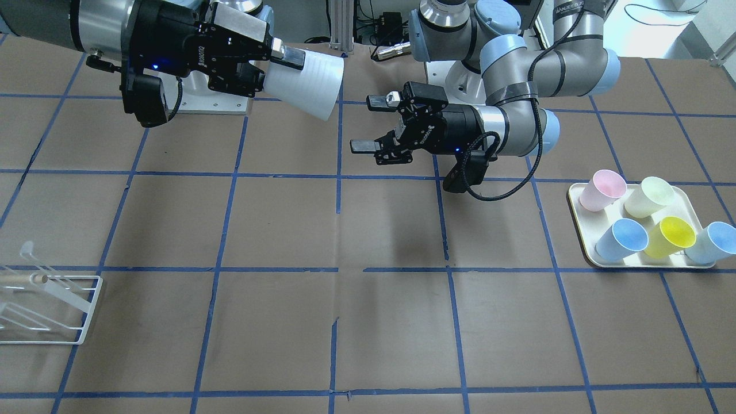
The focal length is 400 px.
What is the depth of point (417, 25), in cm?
91.8
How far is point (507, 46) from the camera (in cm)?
63.2
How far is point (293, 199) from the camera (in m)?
0.94
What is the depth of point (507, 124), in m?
0.59
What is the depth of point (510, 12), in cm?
94.1
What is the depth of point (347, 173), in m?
0.98
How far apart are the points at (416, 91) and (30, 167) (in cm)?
96.1
